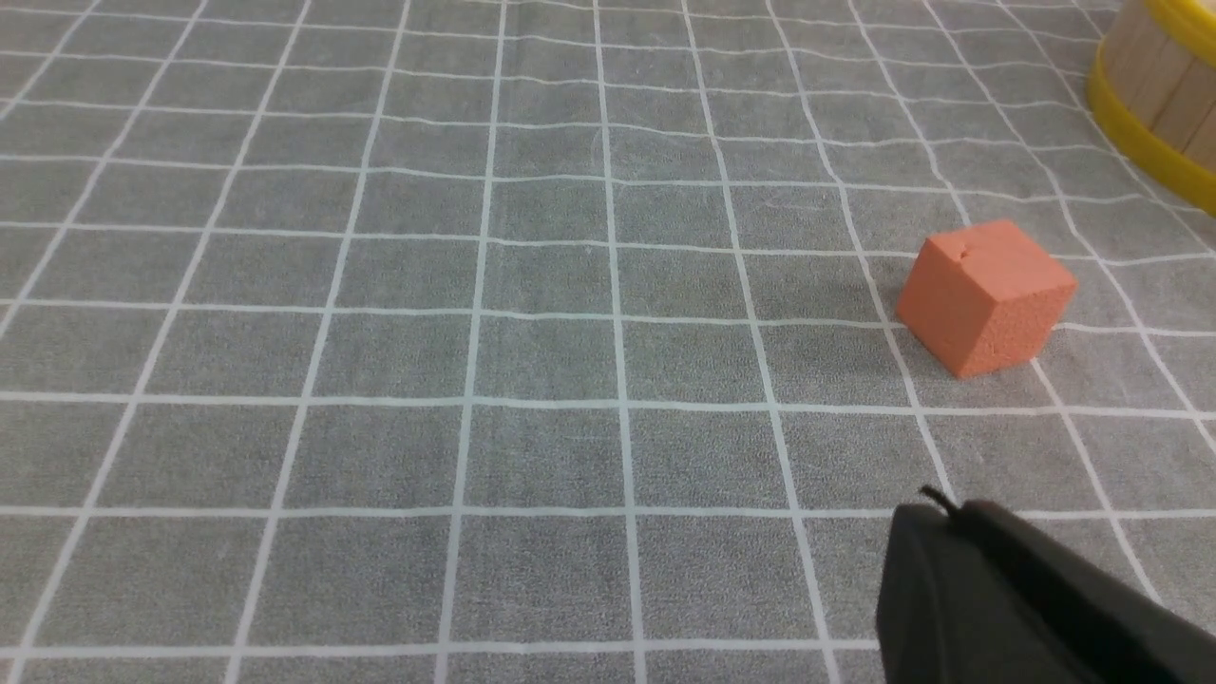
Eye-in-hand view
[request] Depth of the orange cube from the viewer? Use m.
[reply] Depth: 0.273 m.
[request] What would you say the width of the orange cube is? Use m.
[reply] Around 0.054 m, I'd say.
